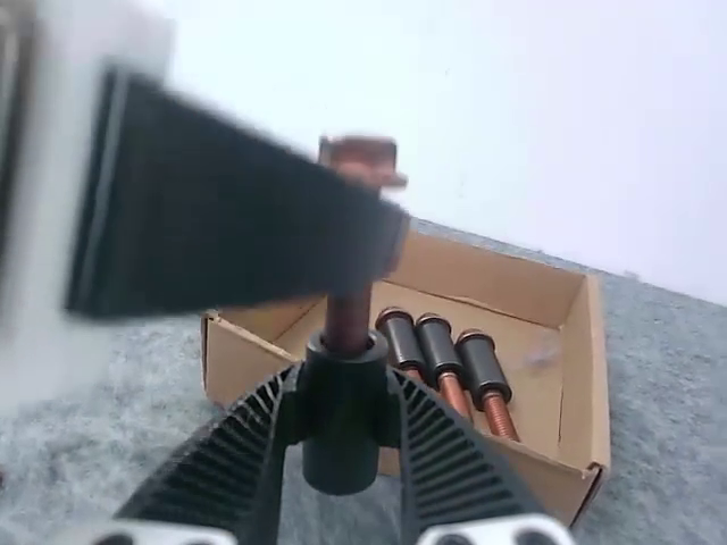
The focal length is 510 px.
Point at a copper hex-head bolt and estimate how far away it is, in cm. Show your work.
Pixel: (489, 386)
Edges: (470, 393), (505, 380)
Span in the image = √((505 - 470)² + (393 - 380)²) = 37 px
Physical span ≈ 1.7 cm
Depth = focal length · physical span / span in the image = 510 · 1.7 / 37 = 23.4 cm
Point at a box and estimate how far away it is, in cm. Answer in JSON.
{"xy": [536, 307], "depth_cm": 31.4}
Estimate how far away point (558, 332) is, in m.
0.31
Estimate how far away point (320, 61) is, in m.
0.47
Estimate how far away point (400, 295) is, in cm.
33.1
